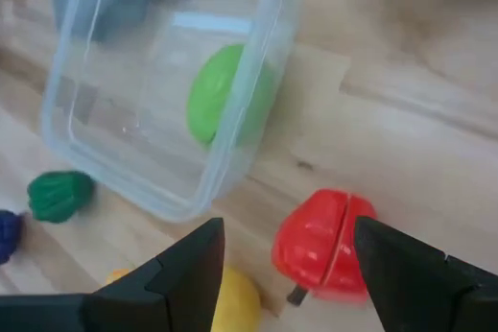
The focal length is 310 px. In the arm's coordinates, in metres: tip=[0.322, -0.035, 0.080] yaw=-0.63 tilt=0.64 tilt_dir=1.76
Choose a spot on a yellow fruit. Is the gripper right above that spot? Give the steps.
Yellow fruit: pixel (238, 305)
Where the gripper would land: (332, 217)
Offset right in the image ≈ -0.062 m
Offset up in the image ≈ -0.056 m
Image right, in the arm's axes = (cos(yaw), sin(yaw)) = (cos(-0.63), sin(-0.63)) = (0.808, -0.589)
Image up, in the arm's axes = (-sin(yaw), cos(yaw)) = (0.589, 0.808)
Move = offset right · image right + offset up · image up = -0.062 · (0.808, -0.589) + (-0.056) · (0.589, 0.808) = (-0.083, -0.009) m
Goal = tip + move = (0.322, -0.035) + (-0.083, -0.009) = (0.239, -0.044) m
Length of the move = √((-0.083)² + (-0.009)²) = 0.083 m
Lined up (within 0.02 m)? 0.083 ≥ 0.02, so no
